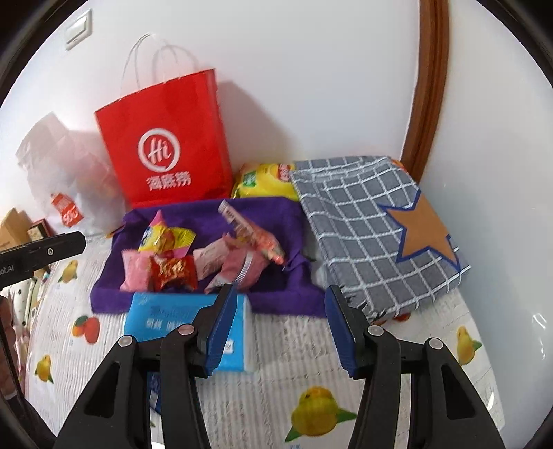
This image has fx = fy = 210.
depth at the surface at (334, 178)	40.7 centimeters
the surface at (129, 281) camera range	24.5 centimeters
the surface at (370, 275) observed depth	26.9 centimeters
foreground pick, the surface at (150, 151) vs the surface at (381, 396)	the surface at (381, 396)
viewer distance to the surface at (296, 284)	26.1 centimeters
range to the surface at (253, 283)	27.3 centimeters
